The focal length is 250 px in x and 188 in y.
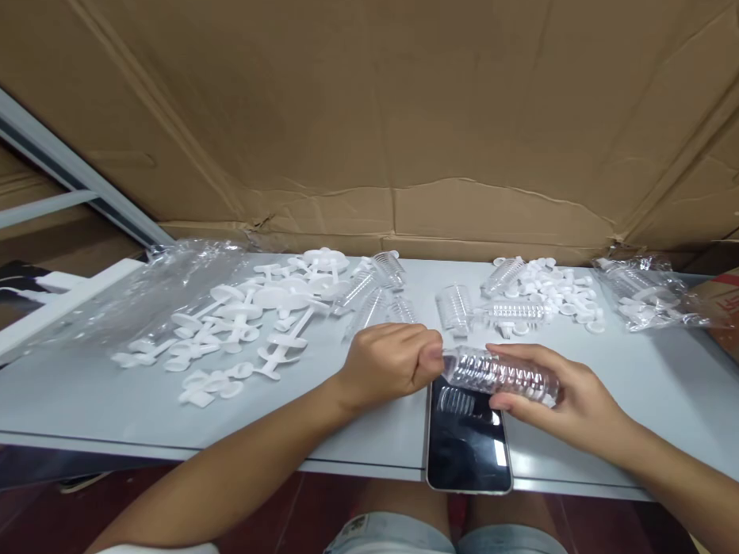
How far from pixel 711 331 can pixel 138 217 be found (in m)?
0.957

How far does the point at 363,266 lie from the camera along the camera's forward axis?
1.505ft

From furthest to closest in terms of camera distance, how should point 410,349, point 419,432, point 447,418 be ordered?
point 447,418 > point 419,432 > point 410,349

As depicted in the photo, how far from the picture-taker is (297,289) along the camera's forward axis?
0.433 metres

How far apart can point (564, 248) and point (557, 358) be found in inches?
13.45

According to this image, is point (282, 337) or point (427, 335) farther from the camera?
point (282, 337)

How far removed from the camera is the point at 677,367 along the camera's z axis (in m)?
0.229

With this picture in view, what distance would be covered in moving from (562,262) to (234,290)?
56.3 cm

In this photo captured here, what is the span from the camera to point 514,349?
7.27 inches

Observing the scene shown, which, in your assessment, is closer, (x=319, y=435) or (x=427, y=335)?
(x=427, y=335)

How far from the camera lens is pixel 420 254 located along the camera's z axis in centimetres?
48.0

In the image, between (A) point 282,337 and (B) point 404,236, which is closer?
(A) point 282,337

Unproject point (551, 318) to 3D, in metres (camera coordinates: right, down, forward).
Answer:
(0.258, 0.079, 0.308)

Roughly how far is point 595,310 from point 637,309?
0.058 metres

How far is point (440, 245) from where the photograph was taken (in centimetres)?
45.4

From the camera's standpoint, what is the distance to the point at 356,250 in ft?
1.702

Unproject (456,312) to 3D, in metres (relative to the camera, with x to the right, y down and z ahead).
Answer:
(0.127, 0.069, 0.345)

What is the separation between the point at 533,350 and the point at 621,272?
0.347 metres

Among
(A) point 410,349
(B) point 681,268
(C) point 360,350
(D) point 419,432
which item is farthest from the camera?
(B) point 681,268

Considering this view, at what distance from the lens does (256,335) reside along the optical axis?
1.305ft

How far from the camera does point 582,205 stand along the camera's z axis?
0.328 m

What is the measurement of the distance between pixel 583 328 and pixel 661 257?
25.6cm

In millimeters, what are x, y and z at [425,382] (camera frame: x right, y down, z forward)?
(44, 109, 189)
